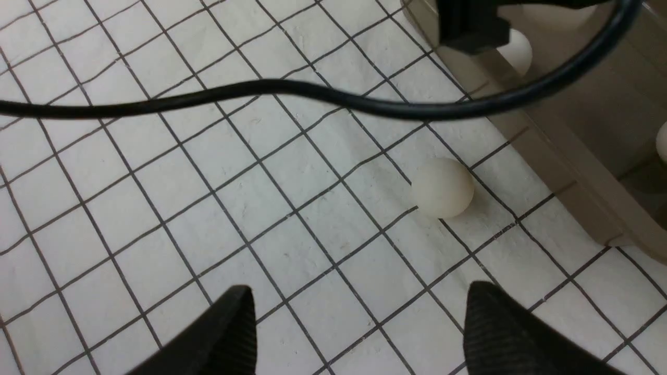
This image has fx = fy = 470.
Out of the spot at pixel [365, 341] and the spot at pixel [581, 29], the one further from the camera is the spot at pixel [581, 29].
The range from the camera to the spot at pixel [28, 317] is 12.2 inches.
Seen from the camera, the spot at pixel [345, 161] lies at a depth of 13.4 inches.
The Euclidean distance from the spot at pixel [345, 161] to the spot at pixel [344, 21] measures 5.0 inches.
In camera coordinates, the spot at pixel [508, 269] has a depth of 12.1 inches.
When the spot at pixel [480, 228] and the spot at pixel [344, 21] are compared by distance to the camera, the closer is the spot at pixel [480, 228].
The actual distance between the spot at pixel [28, 317] and the spot at pixel [480, 228] is close to 11.9 inches.
The estimated distance from the spot at pixel [508, 269] to the spot at pixel [581, 29] is 8.1 inches.
